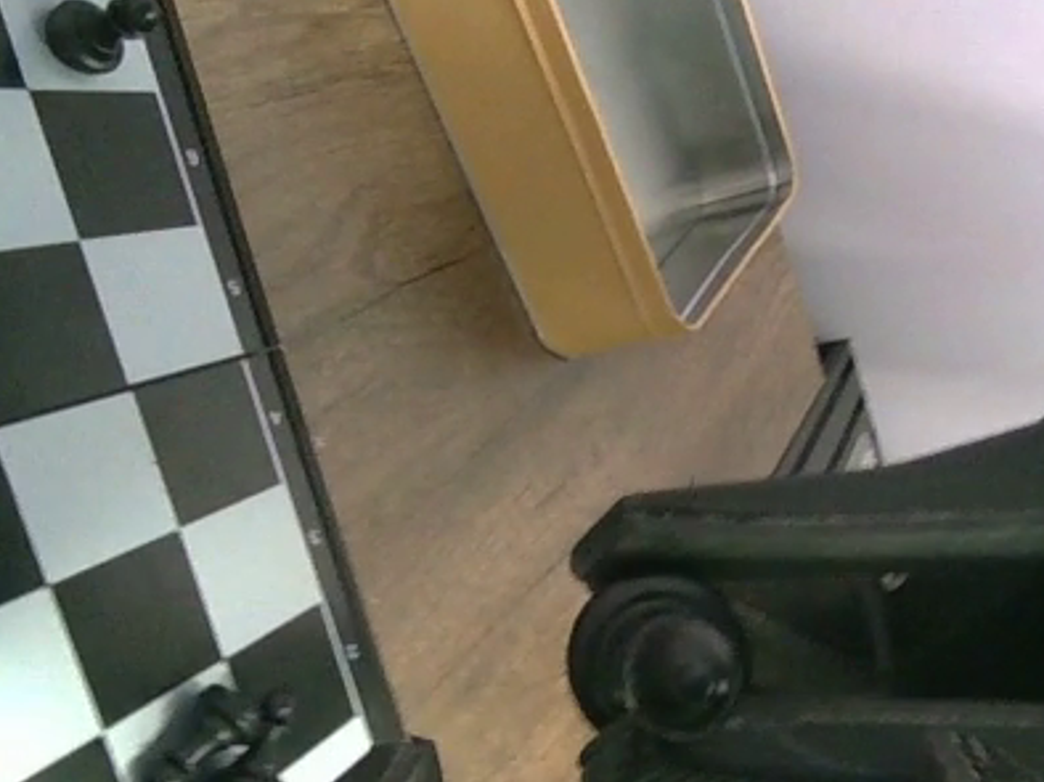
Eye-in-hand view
the board at [72, 515] distance from the black pawn at [86, 33] = 0.10 meters
length (the black pawn at [86, 33]) = 0.02 meters
the board at [72, 515] z distance from camera = 0.21 meters
camera-to-black pawn at [86, 33] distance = 0.22 meters
